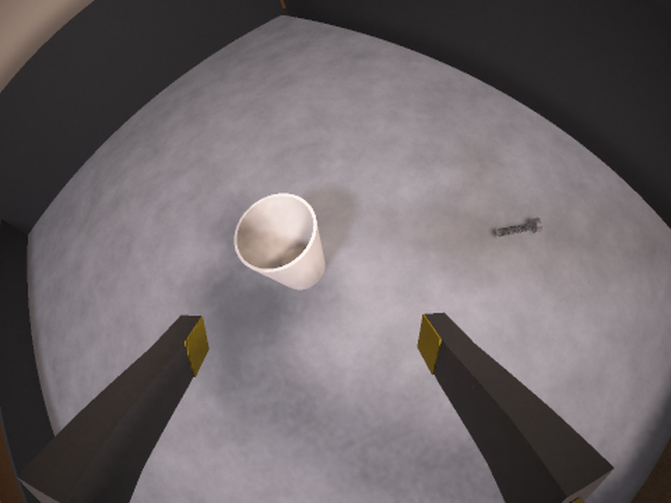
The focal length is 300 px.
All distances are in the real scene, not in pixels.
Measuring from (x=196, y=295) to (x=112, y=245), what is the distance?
0.255 metres

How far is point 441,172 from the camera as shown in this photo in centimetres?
39.5

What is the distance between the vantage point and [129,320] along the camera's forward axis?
39.0 centimetres

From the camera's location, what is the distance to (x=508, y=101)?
1.418ft

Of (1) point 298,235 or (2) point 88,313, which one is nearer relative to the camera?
(1) point 298,235

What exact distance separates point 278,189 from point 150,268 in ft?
0.809

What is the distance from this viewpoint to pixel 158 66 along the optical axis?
621 mm

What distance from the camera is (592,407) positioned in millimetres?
232

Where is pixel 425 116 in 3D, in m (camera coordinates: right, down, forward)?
(0.149, -0.219, 0.443)

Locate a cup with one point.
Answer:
(281, 241)

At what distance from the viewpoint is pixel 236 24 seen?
682 mm

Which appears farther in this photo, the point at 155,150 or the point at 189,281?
the point at 155,150

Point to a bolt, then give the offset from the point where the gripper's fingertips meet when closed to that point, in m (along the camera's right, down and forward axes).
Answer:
(517, 229), offset (0.236, -0.061, 0.208)

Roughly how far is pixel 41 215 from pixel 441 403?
109.6 centimetres

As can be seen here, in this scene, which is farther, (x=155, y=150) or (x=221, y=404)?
(x=155, y=150)

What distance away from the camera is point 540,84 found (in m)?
0.390

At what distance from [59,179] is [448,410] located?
3.437 feet

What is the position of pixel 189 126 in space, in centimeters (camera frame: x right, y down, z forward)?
(-31.3, -27.2, 55.8)

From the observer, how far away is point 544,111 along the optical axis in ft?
1.388
